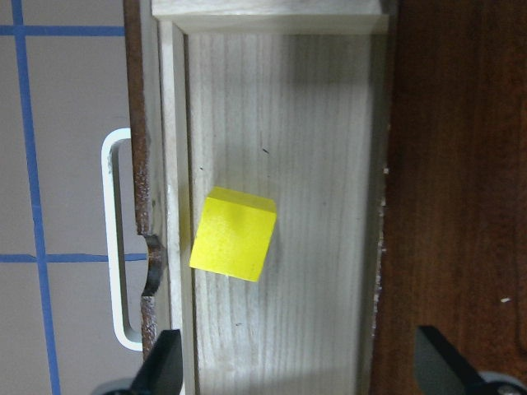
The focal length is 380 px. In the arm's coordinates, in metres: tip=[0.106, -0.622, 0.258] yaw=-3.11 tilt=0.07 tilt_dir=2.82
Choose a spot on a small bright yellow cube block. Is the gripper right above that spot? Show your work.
Small bright yellow cube block: pixel (236, 224)
Going straight down, the gripper lands at: (271, 250)
Gap right in the picture ~ -0.025 m
Gap up in the picture ~ 0.030 m
Picture right, in the arm's axes = (cos(yaw), sin(yaw)) = (cos(-3.11), sin(-3.11)) = (-1.000, -0.032)
Picture up, in the arm's axes = (-sin(yaw), cos(yaw)) = (0.032, -1.000)
Move = gap right * picture right + gap up * picture up = -0.025 * (-1.000, -0.032) + 0.030 * (0.032, -1.000) = (0.026, -0.029) m
Goal = tip + move = (0.106, -0.622) + (0.026, -0.029) = (0.132, -0.651) m
Distance to move = sqrt(0.026**2 + (-0.029)**2) = 0.039 m
Lined up (within 0.02 m)? 0.039 >= 0.02, so no
